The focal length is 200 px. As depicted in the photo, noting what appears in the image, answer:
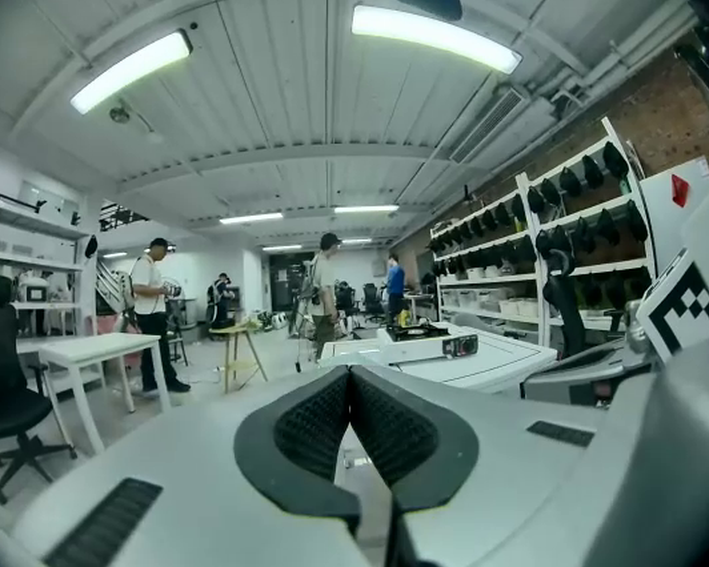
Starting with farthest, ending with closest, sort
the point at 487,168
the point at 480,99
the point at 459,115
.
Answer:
the point at 487,168 → the point at 459,115 → the point at 480,99

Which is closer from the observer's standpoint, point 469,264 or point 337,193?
point 469,264

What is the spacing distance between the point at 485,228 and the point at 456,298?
4.135 ft

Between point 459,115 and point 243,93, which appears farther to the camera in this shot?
point 459,115

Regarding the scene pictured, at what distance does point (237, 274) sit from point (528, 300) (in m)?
5.694

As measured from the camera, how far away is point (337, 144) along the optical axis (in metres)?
2.282

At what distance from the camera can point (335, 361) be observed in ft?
2.306

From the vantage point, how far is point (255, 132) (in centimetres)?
185.3

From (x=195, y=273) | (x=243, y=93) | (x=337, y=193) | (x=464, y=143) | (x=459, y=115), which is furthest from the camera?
(x=195, y=273)

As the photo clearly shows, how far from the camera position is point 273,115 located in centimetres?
166.1

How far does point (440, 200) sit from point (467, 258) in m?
2.254

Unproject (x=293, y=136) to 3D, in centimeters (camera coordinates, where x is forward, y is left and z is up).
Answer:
(205.4, 74.0, 180.9)

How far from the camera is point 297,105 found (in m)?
1.599

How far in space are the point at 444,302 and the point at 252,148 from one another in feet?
12.793

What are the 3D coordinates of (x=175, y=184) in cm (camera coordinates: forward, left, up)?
(240.0, 295.7, 159.8)

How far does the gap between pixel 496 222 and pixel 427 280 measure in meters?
2.721

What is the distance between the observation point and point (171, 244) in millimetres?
4343

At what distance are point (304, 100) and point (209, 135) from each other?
4.008ft

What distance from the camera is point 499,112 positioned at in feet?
4.731

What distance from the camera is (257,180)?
2906 millimetres

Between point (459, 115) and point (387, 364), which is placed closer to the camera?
point (387, 364)

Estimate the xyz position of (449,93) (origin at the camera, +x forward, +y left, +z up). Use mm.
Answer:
(1511, -1041, 1993)

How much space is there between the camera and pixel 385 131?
2133mm
